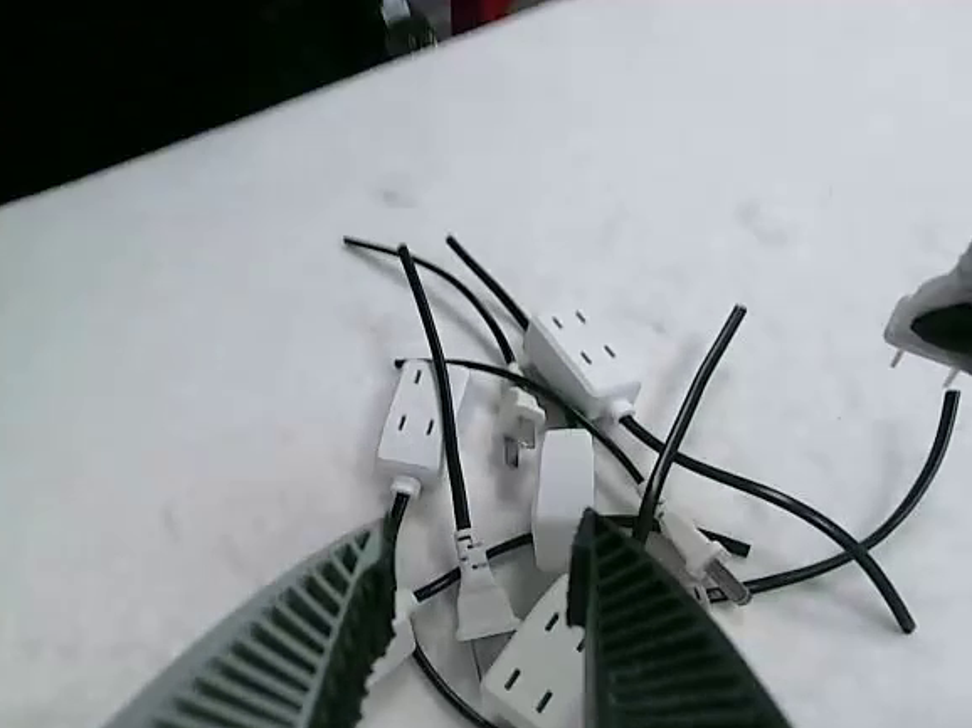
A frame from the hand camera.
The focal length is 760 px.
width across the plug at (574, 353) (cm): 3.1
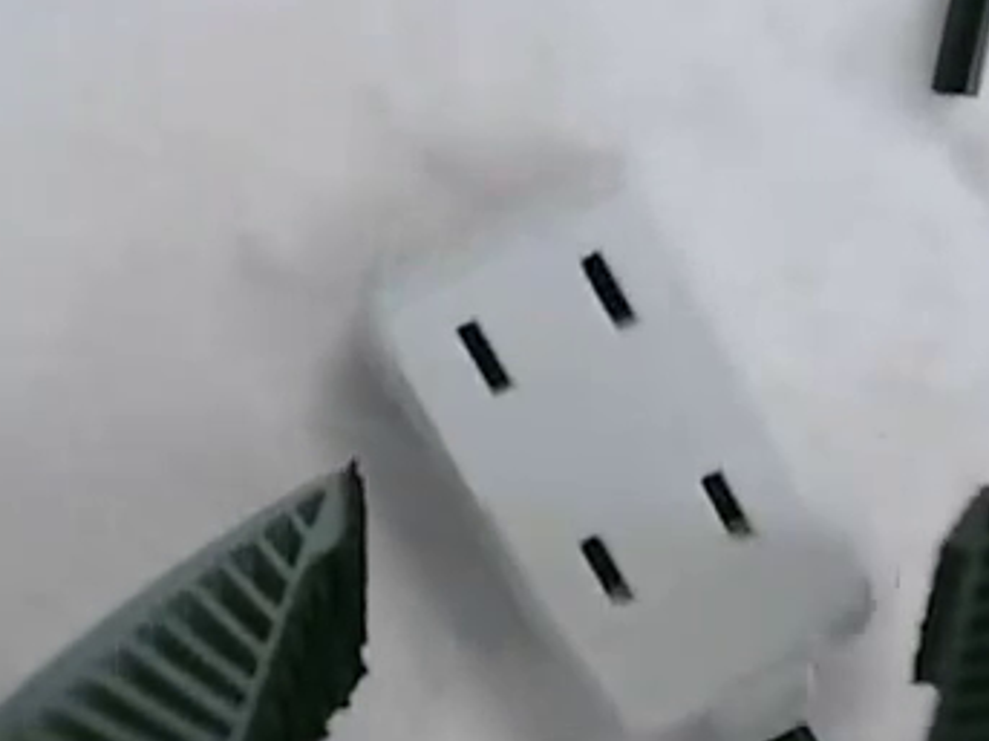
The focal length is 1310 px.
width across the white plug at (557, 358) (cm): 2.5
